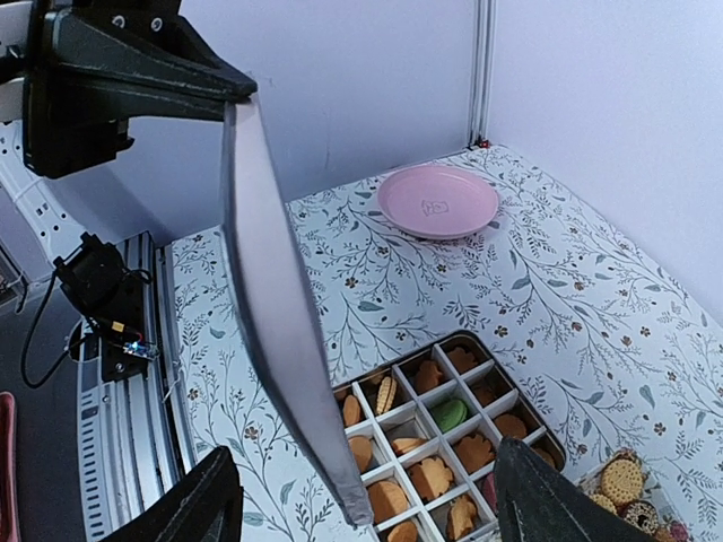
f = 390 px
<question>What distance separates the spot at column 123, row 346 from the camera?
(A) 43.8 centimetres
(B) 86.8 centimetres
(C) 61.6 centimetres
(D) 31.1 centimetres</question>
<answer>(A) 43.8 centimetres</answer>
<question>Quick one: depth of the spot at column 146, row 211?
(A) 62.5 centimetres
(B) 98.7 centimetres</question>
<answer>(A) 62.5 centimetres</answer>
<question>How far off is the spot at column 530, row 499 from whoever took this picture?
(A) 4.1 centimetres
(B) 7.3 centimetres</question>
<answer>(B) 7.3 centimetres</answer>
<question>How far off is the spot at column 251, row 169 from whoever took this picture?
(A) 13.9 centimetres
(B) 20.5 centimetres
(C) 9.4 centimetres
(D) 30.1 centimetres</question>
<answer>(C) 9.4 centimetres</answer>
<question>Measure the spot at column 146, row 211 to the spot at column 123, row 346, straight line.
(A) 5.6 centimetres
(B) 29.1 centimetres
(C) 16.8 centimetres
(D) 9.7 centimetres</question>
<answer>(B) 29.1 centimetres</answer>
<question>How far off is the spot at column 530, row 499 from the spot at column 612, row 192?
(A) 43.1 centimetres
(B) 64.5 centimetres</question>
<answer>(B) 64.5 centimetres</answer>
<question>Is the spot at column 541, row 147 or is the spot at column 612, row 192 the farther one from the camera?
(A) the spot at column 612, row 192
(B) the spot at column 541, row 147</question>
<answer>(B) the spot at column 541, row 147</answer>
